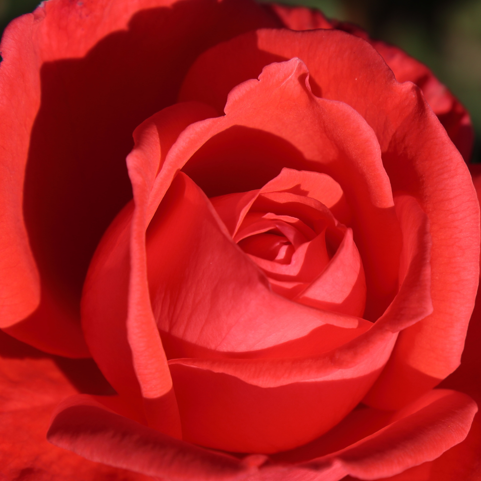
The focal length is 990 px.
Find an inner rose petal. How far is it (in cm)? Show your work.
Location: (224, 288)
Edge pixels: (148, 231), (323, 350)
Size in the image = √((323 - 148)² + (350 - 231)²) = 212 px
Actual size ≈ 2.7 cm
Distance = focal length · actual size / size in the image = 990 · 2.7 / 212 = 12.6 cm
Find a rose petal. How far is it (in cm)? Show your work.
Location: (260, 470)
Edge pixels: (53, 442), (463, 439)
Size in the image = √((463 - 53)² + (442 - 439)²) = 410 px
Actual size ≈ 4.8 cm
Distance = focal length · actual size / size in the image = 990 · 4.8 / 410 = 11.6 cm
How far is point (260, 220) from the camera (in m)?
0.14
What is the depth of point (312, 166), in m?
0.14
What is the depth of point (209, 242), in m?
0.12
